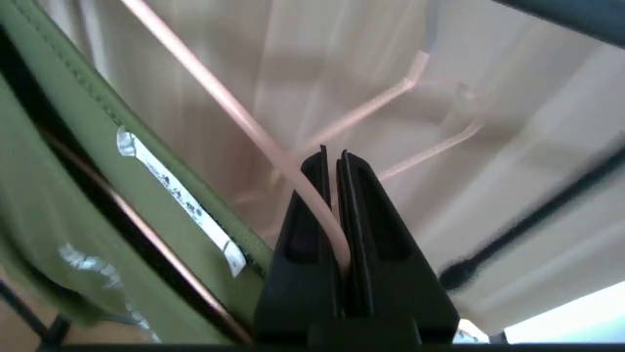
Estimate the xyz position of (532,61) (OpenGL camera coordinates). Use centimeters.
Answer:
(33.2, 17.3, -47.3)

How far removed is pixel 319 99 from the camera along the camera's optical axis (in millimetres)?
550

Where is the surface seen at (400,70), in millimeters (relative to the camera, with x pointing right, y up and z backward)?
(141, 167, -501)

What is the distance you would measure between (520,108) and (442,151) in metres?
0.150

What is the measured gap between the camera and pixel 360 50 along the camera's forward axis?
477 millimetres

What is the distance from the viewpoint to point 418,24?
44.3 cm

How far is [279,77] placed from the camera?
0.520 meters

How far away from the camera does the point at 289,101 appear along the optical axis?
1.827 ft

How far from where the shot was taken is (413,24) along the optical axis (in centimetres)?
44.4

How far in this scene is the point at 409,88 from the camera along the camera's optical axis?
52.4 centimetres

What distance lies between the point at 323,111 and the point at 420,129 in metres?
0.184

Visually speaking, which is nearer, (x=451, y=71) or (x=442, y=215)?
(x=451, y=71)

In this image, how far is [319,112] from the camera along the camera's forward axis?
1.882 ft

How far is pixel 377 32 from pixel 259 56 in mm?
180

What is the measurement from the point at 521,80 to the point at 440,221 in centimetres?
42.2

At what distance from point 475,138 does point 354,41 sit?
30.9 cm

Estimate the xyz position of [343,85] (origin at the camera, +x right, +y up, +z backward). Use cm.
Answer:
(5.2, 15.1, -52.7)

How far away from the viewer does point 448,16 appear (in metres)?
0.434

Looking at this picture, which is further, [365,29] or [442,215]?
[442,215]

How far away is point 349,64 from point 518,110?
0.309 m

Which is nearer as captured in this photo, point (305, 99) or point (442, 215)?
point (305, 99)
